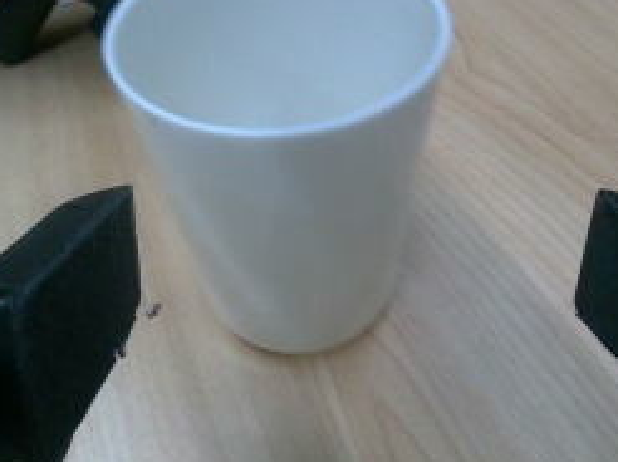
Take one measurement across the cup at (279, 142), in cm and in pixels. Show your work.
Real size ≈ 6.5 cm
Opposite edges: (165, 194), (438, 71)
Size in the image = √((438 − 165)² + (194 − 71)²) = 299 px
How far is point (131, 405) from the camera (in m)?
0.167
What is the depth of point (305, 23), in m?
0.151
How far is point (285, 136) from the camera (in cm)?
9.6
